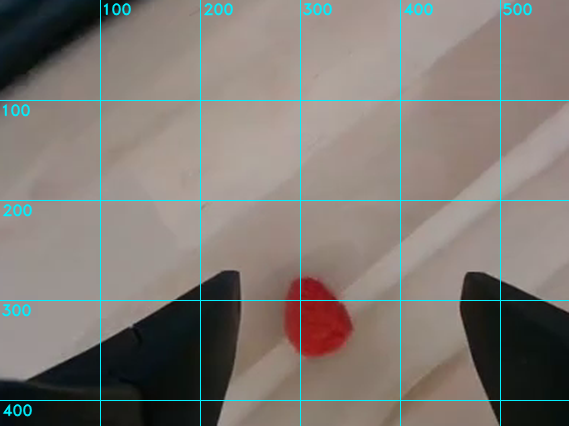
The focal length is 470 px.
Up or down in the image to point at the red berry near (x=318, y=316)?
down
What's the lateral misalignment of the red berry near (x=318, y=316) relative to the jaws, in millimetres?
left: 4 mm
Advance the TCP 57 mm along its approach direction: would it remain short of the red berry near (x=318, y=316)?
no
